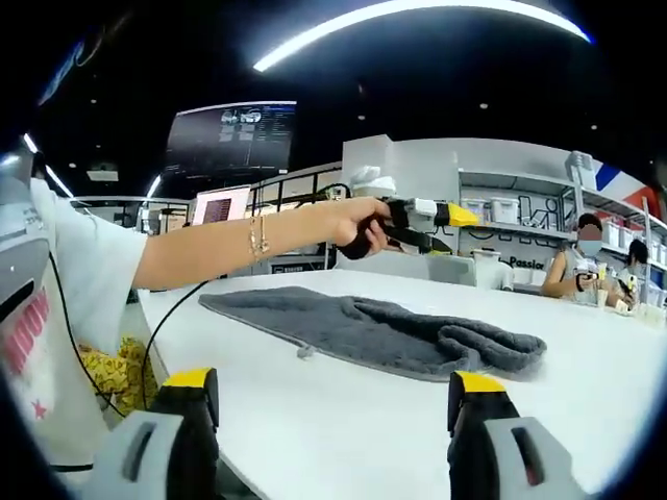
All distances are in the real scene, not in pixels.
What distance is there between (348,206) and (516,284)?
220.0cm

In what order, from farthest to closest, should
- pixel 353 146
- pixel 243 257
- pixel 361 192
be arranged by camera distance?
1. pixel 353 146
2. pixel 361 192
3. pixel 243 257

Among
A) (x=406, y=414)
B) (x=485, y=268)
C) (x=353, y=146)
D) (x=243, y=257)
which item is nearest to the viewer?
(x=406, y=414)

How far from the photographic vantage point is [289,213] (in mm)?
269

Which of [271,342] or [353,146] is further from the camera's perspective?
[353,146]

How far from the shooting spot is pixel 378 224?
1.014 feet

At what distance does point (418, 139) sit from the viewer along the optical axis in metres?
2.591

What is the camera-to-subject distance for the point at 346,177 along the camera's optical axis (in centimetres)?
302.0

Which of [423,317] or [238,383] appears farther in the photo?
[423,317]

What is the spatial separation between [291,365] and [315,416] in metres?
0.098

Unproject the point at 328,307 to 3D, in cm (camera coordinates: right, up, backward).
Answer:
(-1.2, -8.6, -47.1)

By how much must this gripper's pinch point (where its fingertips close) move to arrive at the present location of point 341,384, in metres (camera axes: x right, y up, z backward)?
(-0.003, -0.075, -0.092)

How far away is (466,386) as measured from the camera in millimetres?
76

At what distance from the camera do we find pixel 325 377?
233 millimetres

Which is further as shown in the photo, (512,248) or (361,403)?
(512,248)

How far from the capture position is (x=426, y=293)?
2.519 ft

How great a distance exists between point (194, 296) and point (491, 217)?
7.813 ft

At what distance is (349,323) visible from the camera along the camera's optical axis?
39.3 cm

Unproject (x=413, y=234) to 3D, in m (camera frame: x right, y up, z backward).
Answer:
(0.117, 0.049, -0.307)

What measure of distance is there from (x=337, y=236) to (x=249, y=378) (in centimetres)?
20.8

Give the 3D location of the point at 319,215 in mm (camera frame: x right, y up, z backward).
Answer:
(-19, 69, -277)

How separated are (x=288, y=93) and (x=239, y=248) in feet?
10.271

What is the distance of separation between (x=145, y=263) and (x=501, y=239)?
9.836 feet

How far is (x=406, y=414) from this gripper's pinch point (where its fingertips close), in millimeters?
109

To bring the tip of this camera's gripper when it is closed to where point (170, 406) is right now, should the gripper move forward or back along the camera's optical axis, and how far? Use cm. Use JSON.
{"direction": "back", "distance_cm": 7.3}

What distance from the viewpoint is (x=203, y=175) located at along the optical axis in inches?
28.48

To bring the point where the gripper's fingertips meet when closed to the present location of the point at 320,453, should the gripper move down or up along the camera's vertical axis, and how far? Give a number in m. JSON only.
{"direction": "down", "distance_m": 0.083}
